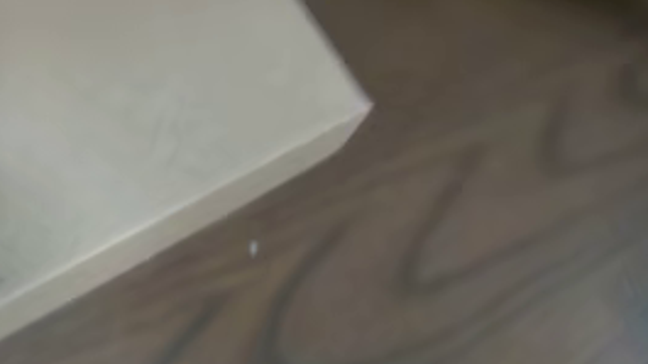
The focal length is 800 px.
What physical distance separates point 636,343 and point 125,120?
35.3cm

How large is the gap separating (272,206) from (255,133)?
0.380ft

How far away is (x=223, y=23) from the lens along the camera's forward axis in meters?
0.331

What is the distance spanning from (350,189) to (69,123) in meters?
0.205

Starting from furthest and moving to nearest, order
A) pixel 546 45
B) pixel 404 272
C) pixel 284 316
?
pixel 546 45 → pixel 404 272 → pixel 284 316

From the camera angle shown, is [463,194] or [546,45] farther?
[546,45]

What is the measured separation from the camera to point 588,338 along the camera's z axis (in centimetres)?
49.6

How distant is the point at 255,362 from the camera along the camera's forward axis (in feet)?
1.300

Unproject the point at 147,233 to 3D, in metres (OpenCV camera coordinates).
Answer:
(-0.067, 0.019, 0.295)

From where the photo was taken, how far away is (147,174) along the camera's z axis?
292 millimetres

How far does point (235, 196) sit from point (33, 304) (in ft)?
0.326

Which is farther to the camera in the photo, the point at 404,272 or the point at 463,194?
the point at 463,194

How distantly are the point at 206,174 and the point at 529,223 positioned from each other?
26.2cm

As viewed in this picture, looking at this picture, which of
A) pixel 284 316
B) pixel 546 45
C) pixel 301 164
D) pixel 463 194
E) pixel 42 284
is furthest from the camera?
pixel 546 45

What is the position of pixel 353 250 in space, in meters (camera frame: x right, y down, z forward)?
(0.014, 0.037, 0.444)

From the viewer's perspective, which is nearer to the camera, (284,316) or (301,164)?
(301,164)

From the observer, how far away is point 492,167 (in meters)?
0.509

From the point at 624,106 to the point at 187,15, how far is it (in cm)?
35.5

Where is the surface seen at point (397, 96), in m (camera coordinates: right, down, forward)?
(0.041, -0.051, 0.496)

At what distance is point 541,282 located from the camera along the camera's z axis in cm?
49.5

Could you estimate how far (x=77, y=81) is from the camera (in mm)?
292

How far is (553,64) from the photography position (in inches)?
22.15

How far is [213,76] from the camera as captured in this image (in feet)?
1.051
